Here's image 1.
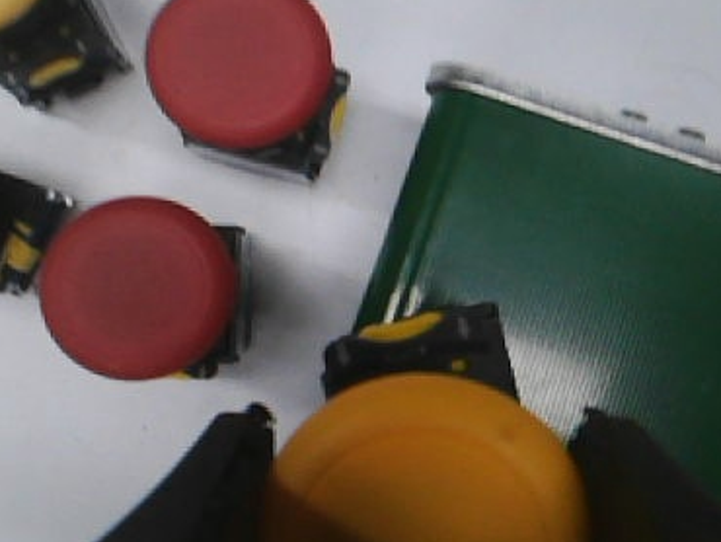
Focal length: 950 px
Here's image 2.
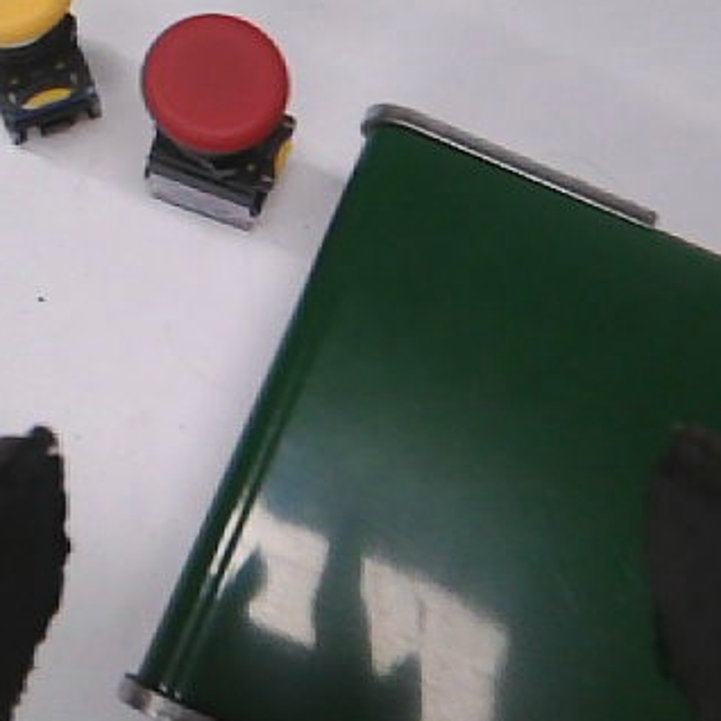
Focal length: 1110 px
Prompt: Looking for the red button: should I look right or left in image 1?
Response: left

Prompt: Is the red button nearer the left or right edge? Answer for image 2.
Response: left

